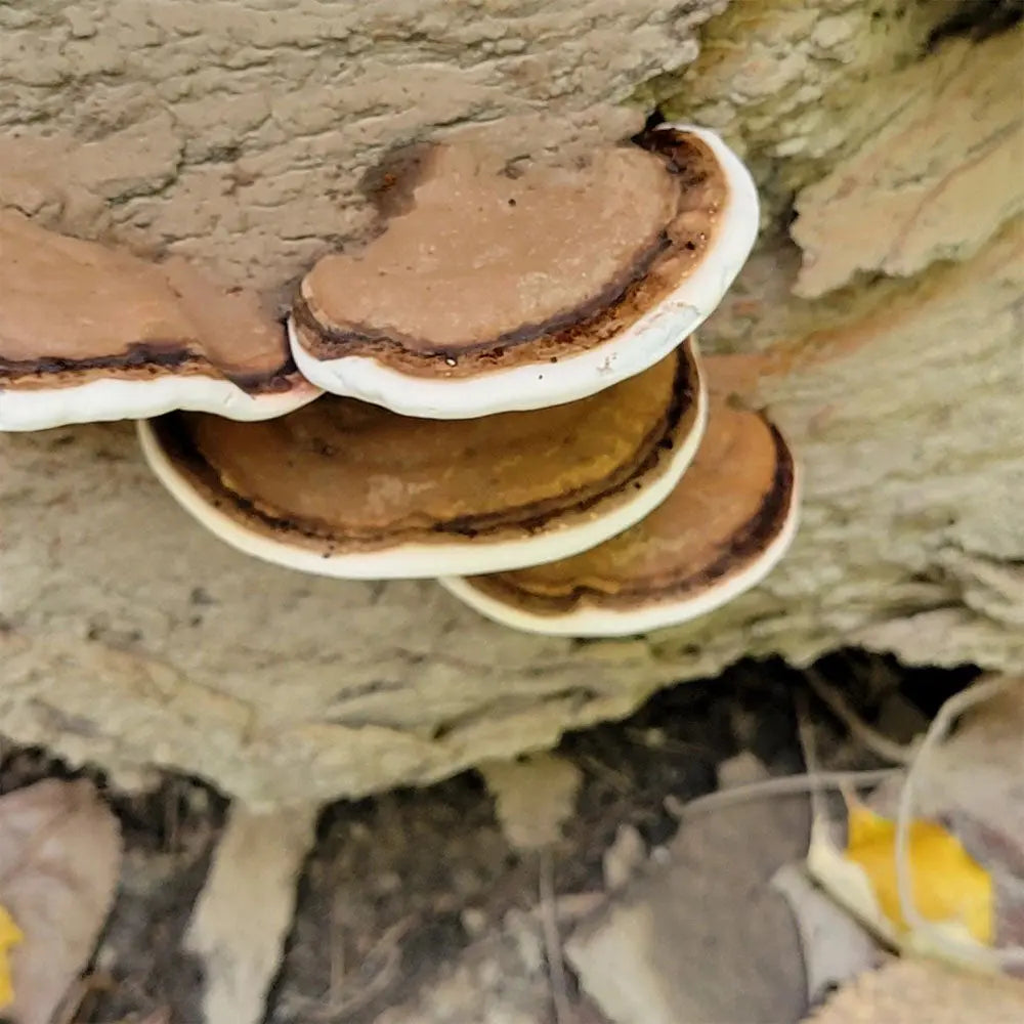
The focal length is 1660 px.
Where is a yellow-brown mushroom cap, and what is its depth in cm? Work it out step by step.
Pixel: (435, 478)
Edge pixels: (177, 495), (689, 458)
Size in the image = sqrt((689 - 177)**2 + (495 - 458)**2) = 513 px
True size ~ 8.5 cm
Depth = focal length * true size / size in the image = 1660 * 8.5 / 513 = 27.5 cm
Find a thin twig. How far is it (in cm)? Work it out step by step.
Pixel: (786, 786)
Edge pixels: (680, 805), (901, 768)
Size in the image = sqrt((901 - 680)**2 + (805 - 768)**2) = 224 px
True size ~ 5.9 cm
Depth = focal length * true size / size in the image = 1660 * 5.9 / 224 = 43.7 cm
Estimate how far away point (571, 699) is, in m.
0.387
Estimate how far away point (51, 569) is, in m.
0.321
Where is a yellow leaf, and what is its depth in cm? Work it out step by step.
Pixel: (929, 872)
Edge pixels: (849, 824), (991, 918)
Size in the image = sqrt((991 - 849)**2 + (918 - 824)**2) = 170 px
True size ~ 4.2 cm
Depth = focal length * true size / size in the image = 1660 * 4.2 / 170 = 41.0 cm
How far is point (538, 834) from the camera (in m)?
0.444
